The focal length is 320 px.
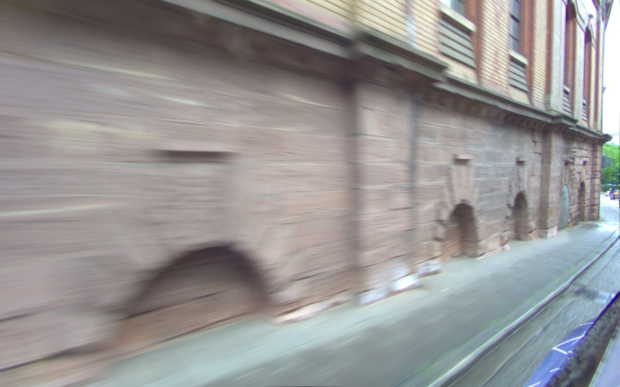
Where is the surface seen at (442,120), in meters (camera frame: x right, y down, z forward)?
(2.22, -1.08, 5.19)

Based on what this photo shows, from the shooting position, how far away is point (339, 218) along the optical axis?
3.68m

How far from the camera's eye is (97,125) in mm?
2142

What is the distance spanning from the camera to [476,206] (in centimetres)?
609

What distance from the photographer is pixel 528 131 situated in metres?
8.06

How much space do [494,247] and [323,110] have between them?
5473mm

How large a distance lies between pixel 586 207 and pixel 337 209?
1541 centimetres

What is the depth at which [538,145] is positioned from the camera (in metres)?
8.56

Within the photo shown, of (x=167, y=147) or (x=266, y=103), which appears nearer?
(x=167, y=147)

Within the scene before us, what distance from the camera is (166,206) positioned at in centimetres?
240

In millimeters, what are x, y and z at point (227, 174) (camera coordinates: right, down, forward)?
(-660, -126, 2717)

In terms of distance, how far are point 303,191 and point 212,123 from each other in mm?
1129

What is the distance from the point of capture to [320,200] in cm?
348

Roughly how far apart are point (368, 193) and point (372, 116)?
864mm

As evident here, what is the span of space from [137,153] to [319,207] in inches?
72.2

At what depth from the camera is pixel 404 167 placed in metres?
4.15

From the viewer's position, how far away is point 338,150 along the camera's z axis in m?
3.66

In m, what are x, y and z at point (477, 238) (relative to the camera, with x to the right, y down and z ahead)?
(3.37, 0.92, 6.32)

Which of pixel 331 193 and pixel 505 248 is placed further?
pixel 505 248

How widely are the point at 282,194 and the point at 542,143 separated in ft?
29.2

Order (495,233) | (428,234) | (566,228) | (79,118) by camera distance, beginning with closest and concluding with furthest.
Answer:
(79,118) → (428,234) → (495,233) → (566,228)

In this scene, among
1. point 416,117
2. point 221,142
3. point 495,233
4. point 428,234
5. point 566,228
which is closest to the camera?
point 221,142

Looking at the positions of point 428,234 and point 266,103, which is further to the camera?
point 428,234
